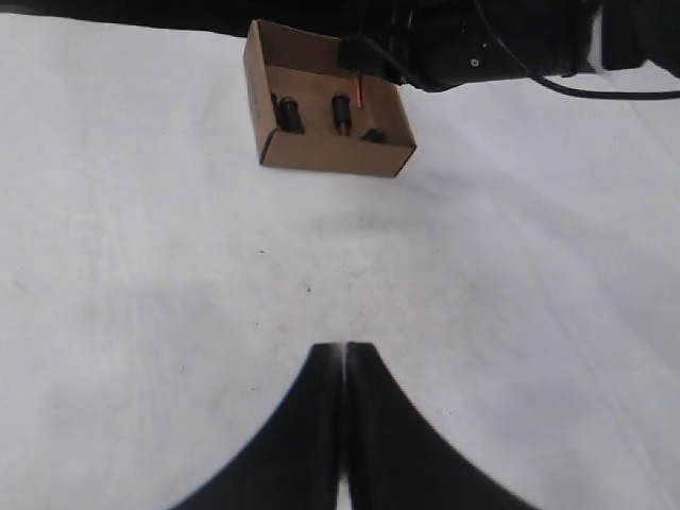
### Is it pixel (77, 202) or the white cloth @ (509, 296) that's closer to the camera? Reply in plain English.
Pixel (77, 202) is closer.

### distance from camera to the cardboard box @ (324, 105)? Reply in plain English.
586 millimeters or so.

### What's the distance from my viewpoint to pixel (242, 241)? Reply in plain English.
The camera is 445 millimeters from pixel (242, 241).

### What's the spatial distance between the white cloth @ (509, 296) and the cardboard box @ (324, 105)? Reply in plain English.
It's about 284 millimeters.

### Estimate how far from the lens pixel (92, 28) is. Reply in plain English.
Estimated at 522 millimeters.

### Which object lies further away from the lens, pixel (254, 473) or pixel (90, 343)? Reply in plain English.
Farther: pixel (90, 343)

### Where along the depth axis is pixel (476, 40), counting from the camera? Reply in plain English.
Somewhere near 338 millimeters.

